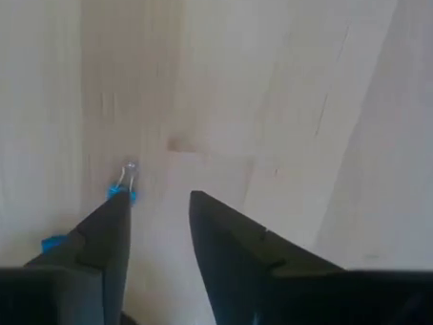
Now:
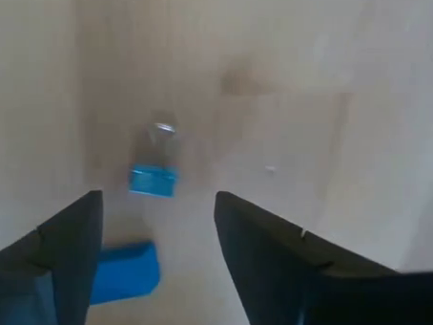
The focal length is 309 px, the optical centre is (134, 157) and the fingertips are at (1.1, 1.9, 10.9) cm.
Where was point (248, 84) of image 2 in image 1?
[186, 146]
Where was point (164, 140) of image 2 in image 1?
[131, 173]
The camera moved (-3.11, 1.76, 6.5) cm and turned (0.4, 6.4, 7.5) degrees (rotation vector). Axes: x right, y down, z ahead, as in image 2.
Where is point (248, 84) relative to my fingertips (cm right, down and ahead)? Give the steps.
In image 1: (186, 146)
Lens distortion: small
With the camera's turn undone = (186, 146) rotated by (-0.4, -6.4, -7.5) degrees = (149, 144)
Disparity in x = 149 − 248 = -99 px
Pixels from centre = 149 − 134 = 15 px
Depth = (focal length × move right − pixels from centre × move ahead) / disparity = (309 × (-3.11) − 15 × 6.5) / (-99) = (-960.99 − 97.5) / (-99) = -1058.49 / (-99) = 10.7 cm
Right of the camera = (x − centre x) × depth / focal length = (248 − 134) × 10.7 / 309 = 3.9 cm
Down from the camera = (y − centre y) × depth / focal length = (84 − 157) × 10.7 / 309 = -2.5 cm
Offset = (right, down, depth) − fingertips = (3.9, -2.5, 10.7) − (1.1, 1.9, 10.9) = (2.8, -4.4, -0.2) cm
Would the fingertips close on that exact spot? no
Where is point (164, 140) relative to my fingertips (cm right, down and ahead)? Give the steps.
In image 1: (131, 173)
Lens distortion: small
With the camera's turn undone = (131, 173) rotated by (-0.4, -6.4, -7.5) degrees = (99, 178)
Disparity in x = 99 − 164 = -65 px
Pixels from centre = 99 − 134 = -35 px
Depth = (focal length × move right − pixels from centre × move ahead) / disparity = (309 × (-3.11) − (-35) × 6.5) / (-65) = (-960.99 − (-227.5)) / (-65) = -733.49 / (-65) = 11.3 cm
Right of the camera = (x − centre x) × depth / focal length = (164 − 134) × 11.3 / 309 = 1.1 cm
Down from the camera = (y − centre y) × depth / focal length = (140 − 157) × 11.3 / 309 = -0.6 cm
Offset = (right, down, depth) − fingertips = (1.1, -0.6, 11.3) − (1.1, 1.9, 10.9) = (0.0, -2.5, 0.4) cm
Would the fingertips close on that exact spot? no
